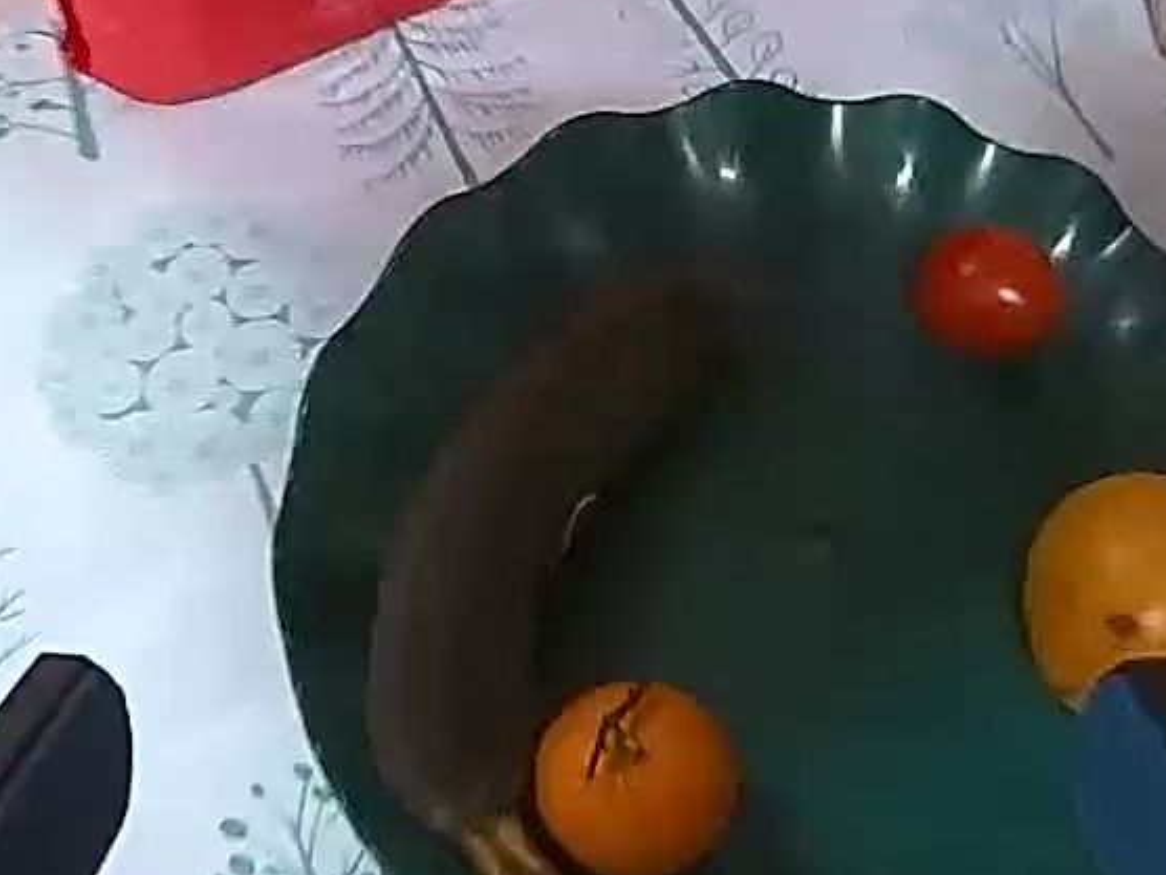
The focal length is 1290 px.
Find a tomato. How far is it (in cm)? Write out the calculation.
Location: (986, 290)
Opposite edges: (959, 354), (1018, 236)
Span in pixels = sqrt((1018 - 959)^2 + (354 - 236)^2) = 132 px
Actual span: about 3.2 cm
Distance from the camera = focal length * actual span / span in pixels = 1290 * 3.2 / 132 = 31.3 cm
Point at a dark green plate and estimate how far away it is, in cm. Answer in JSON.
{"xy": [810, 555], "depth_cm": 28.6}
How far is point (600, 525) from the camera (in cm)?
29.0
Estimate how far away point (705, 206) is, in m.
0.33
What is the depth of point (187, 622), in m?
0.28
